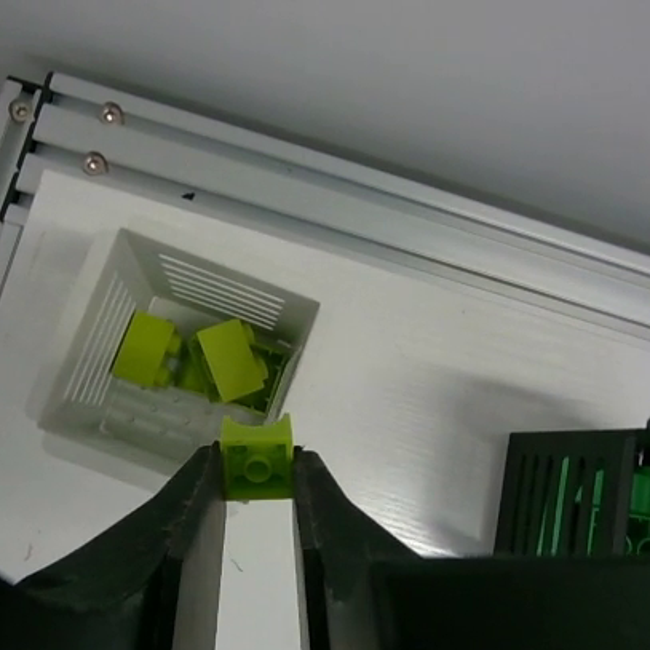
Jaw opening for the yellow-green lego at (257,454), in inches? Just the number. 0.6
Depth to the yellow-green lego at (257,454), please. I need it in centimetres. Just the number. 14.7
